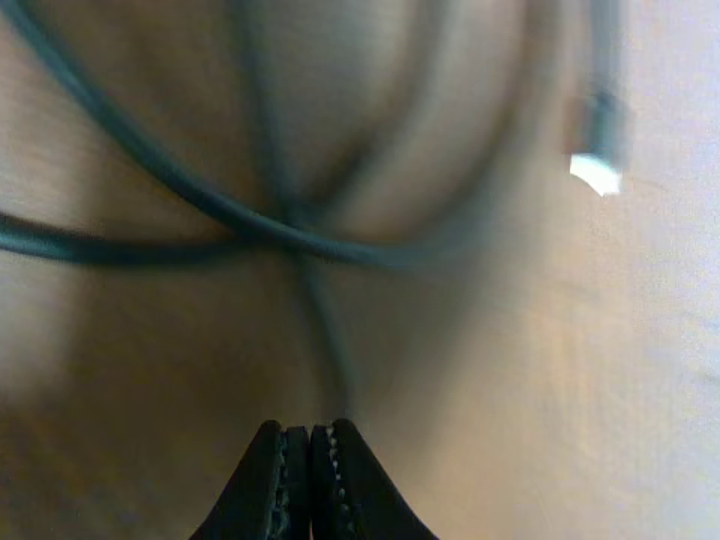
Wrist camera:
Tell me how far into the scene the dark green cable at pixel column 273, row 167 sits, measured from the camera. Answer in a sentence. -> In camera coordinates, the dark green cable at pixel column 273, row 167 has a depth of 0.106 metres.
